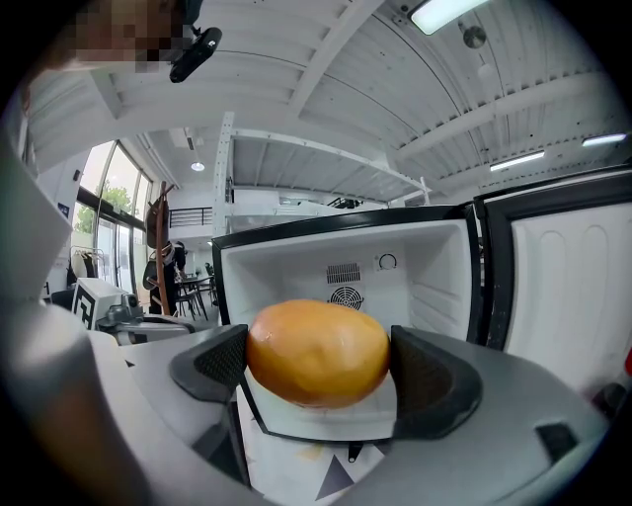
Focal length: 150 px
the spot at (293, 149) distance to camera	30 in
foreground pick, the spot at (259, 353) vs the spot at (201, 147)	the spot at (259, 353)
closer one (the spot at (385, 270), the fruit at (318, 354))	the fruit at (318, 354)
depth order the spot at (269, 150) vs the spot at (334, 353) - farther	the spot at (269, 150)
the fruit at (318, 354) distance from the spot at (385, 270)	14 in
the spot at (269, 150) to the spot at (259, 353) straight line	38 in
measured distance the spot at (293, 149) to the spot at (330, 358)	38 in
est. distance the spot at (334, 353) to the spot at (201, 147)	213 in
